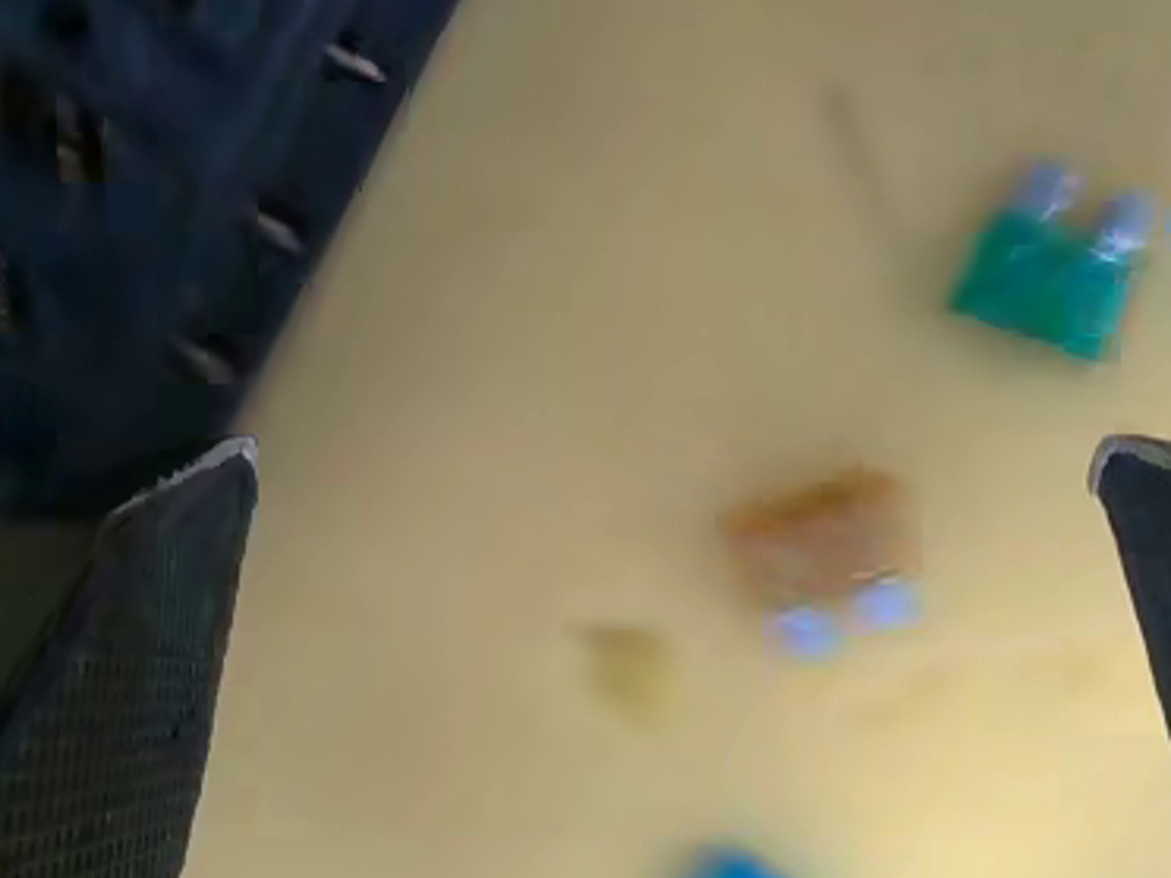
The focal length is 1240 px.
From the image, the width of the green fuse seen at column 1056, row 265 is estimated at 0.7 inches.
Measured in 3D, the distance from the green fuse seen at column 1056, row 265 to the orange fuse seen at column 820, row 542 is 1.5 inches.
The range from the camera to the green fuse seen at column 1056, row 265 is 5.0 inches.
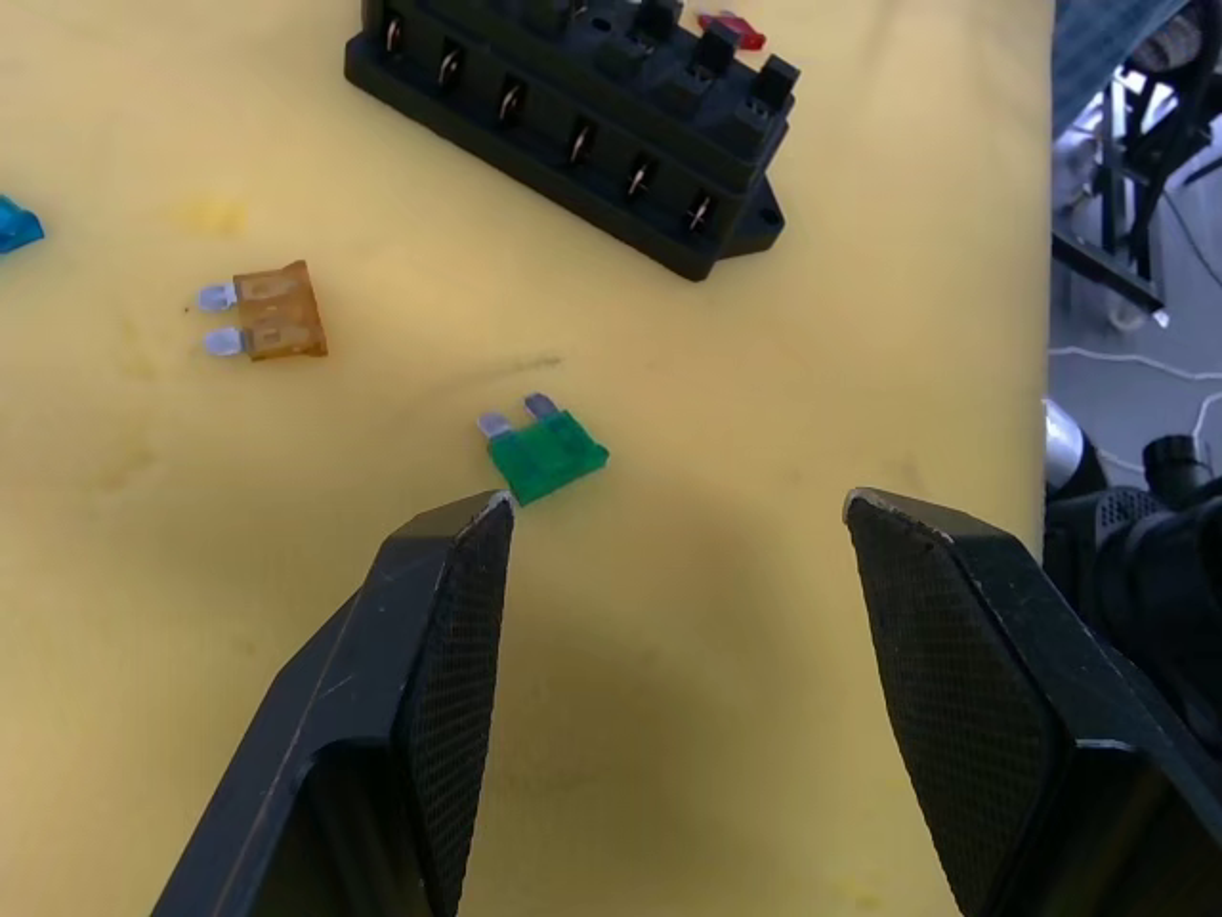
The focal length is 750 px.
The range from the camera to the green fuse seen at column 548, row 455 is 5.0 inches.
